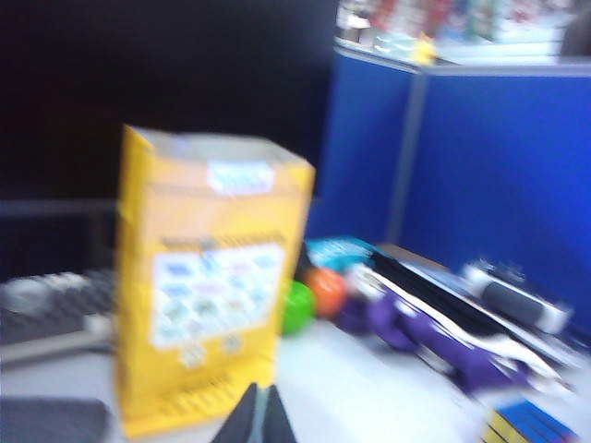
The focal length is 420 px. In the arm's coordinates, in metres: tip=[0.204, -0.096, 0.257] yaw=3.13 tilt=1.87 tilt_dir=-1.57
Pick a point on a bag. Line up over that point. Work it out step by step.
Bag: pixel (205, 278)
Where the gripper would land: below the image
Gap right in the image: about -0.070 m
Gap up in the image: about 0.257 m
Image right, in the arm's axes = (cos(yaw), sin(yaw)) = (cos(3.13), sin(3.13)) = (-1.000, 0.012)
Image up, in the arm's axes = (-sin(yaw), cos(yaw)) = (-0.012, -1.000)
Move = gap right * image right + gap up * image up = -0.070 * (-1.000, 0.012) + 0.257 * (-0.012, -1.000) = (0.067, -0.258) m
Target = tip + move = (0.204, -0.096) + (0.067, -0.258) = (0.271, -0.354) m
Distance to move = sqrt(0.067^2 + (-0.258)^2) = 0.267 m
Already lined up (within 0.02 m)? 0.267 >= 0.02, so no
